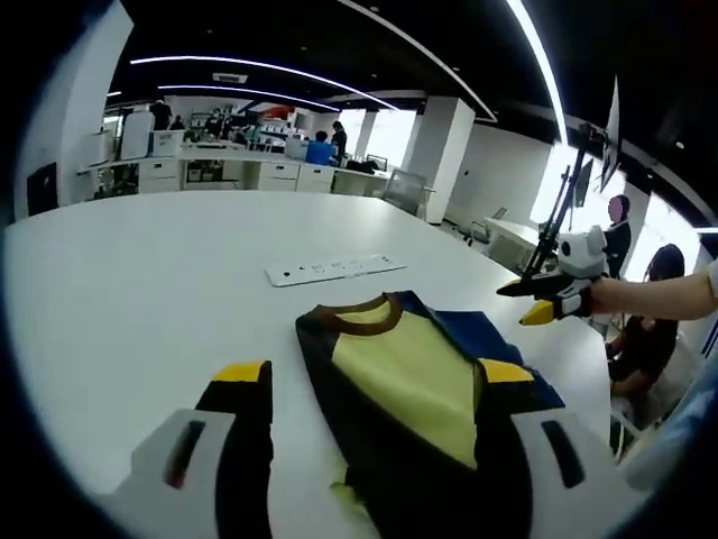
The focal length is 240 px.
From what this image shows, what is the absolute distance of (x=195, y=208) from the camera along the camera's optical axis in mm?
501

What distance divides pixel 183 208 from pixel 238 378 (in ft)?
2.074

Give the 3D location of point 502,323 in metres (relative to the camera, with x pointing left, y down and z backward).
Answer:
(-0.255, 0.118, -0.399)

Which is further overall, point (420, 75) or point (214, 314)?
point (420, 75)

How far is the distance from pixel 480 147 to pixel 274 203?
518.5 centimetres

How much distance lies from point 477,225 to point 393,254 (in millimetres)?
2781

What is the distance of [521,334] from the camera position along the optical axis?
14.96 inches

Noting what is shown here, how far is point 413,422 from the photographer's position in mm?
179

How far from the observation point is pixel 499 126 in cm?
395.7

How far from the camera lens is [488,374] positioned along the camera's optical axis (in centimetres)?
8.6

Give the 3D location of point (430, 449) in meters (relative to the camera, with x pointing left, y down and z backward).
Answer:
(-0.050, 0.156, -0.148)

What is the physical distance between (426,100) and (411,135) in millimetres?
947

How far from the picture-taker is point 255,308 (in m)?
0.276

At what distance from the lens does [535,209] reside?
12.447 ft

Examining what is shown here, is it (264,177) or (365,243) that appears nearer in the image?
(365,243)

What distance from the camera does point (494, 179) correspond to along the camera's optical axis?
4316 millimetres

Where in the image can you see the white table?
(146, 270)

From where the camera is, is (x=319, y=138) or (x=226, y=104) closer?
(x=319, y=138)
